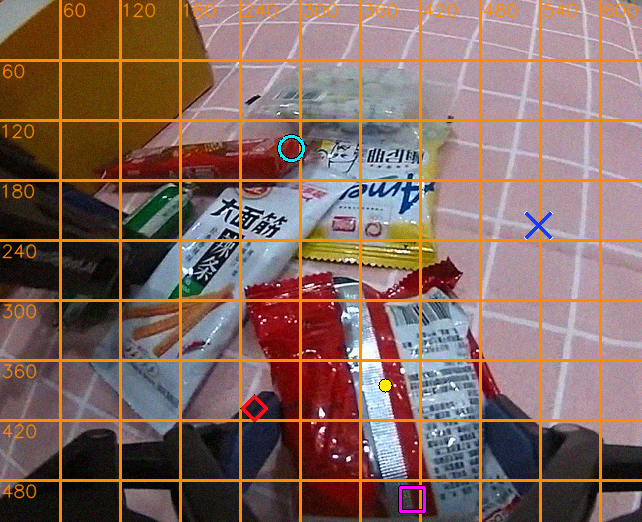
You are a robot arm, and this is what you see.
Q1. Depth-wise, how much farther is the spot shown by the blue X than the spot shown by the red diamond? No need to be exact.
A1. ~74 mm

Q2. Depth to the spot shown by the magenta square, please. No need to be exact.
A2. ~111 mm

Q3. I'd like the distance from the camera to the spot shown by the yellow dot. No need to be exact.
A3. ~128 mm

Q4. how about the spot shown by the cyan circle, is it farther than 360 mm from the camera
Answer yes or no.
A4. No

